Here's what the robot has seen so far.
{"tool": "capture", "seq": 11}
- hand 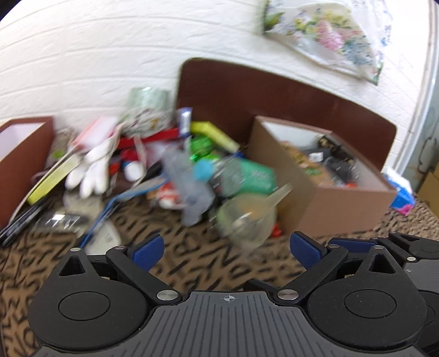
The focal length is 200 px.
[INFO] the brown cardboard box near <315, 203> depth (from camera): 0.29 metres
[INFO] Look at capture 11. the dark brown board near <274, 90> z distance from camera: 0.49 metres
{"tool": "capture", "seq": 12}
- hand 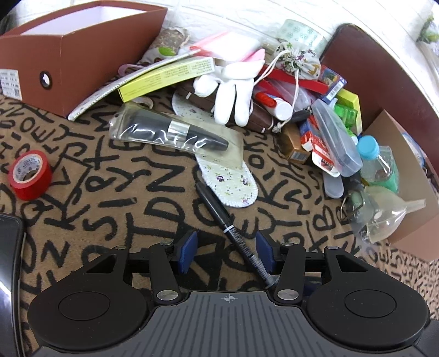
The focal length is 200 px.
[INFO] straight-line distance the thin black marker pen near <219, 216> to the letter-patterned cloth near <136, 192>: 0.08 metres
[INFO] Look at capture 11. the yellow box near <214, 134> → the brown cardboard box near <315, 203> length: 0.25 metres
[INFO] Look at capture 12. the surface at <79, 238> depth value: 0.13 metres
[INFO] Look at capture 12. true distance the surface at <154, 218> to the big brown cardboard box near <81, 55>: 0.21 metres
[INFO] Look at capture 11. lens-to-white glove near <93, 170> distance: 0.31 metres
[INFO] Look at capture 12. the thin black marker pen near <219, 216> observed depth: 0.18 metres
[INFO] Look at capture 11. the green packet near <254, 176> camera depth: 0.34 metres
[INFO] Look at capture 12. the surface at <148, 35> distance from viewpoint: 0.28 metres
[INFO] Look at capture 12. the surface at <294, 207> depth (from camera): 0.24 metres
